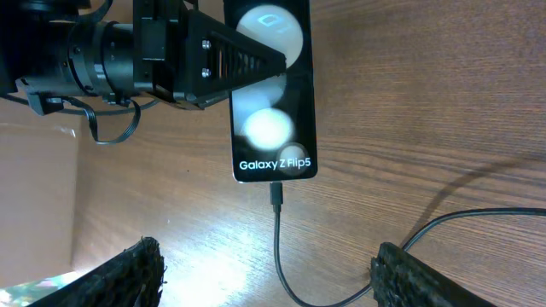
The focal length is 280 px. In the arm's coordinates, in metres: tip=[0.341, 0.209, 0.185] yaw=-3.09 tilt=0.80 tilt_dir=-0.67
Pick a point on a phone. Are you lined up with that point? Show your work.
Phone: at (271, 106)
Spot straight below the gripper: (405, 203)
Offset right in the image ≈ -0.079 m
Offset up in the image ≈ 0.082 m
Image right, in the arm's axes = (cos(yaw), sin(yaw)) = (cos(-3.09), sin(-3.09)) = (-0.999, -0.052)
Image up, in the arm's axes = (-sin(yaw), cos(yaw)) = (0.052, -0.999)
Move = offset right × image right + offset up × image up = -0.079 × (-0.999, -0.052) + 0.082 × (0.052, -0.999) = (0.083, -0.078) m
Target = tip + move = (0.341, 0.209) + (0.083, -0.078) = (0.424, 0.131) m
Distance to move = √(0.083² + (-0.078)²) = 0.114 m
Lined up (within 0.02 m)? 0.114 ≥ 0.02, so no
